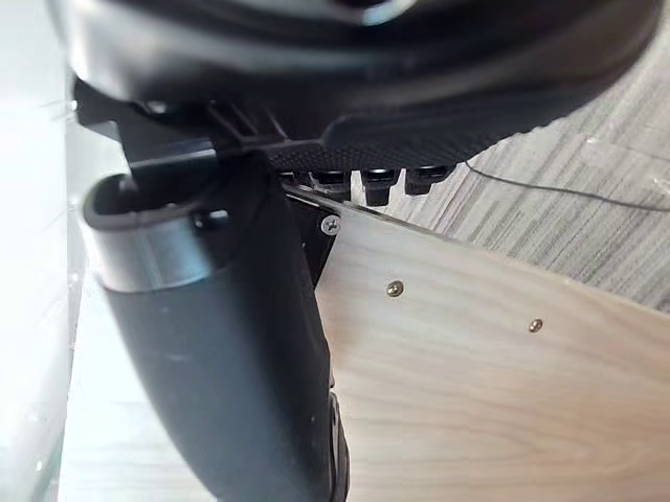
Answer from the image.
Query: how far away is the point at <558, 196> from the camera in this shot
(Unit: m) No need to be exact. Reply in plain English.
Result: The camera depth at the point at <558, 196> is 0.88 m.
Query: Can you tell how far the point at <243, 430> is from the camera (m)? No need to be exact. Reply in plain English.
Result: The range from the camera to the point at <243, 430> is 0.06 m.
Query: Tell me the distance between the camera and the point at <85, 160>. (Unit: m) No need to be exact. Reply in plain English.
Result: The camera sees the point at <85, 160> at a depth of 0.15 m.
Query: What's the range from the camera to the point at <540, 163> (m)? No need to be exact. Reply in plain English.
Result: The distance from the camera to the point at <540, 163> is 0.85 m.
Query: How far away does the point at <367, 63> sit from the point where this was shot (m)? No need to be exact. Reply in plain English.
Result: The point at <367, 63> lies at roughly 0.04 m from the camera.
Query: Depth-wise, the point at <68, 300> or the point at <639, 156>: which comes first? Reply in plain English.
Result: Weighing the point at <68, 300> against the point at <639, 156> for camera distance, the nearer is the point at <68, 300>.
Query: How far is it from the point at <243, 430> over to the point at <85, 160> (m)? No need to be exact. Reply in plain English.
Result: The 3D distance between the point at <243, 430> and the point at <85, 160> comes to 0.15 m.
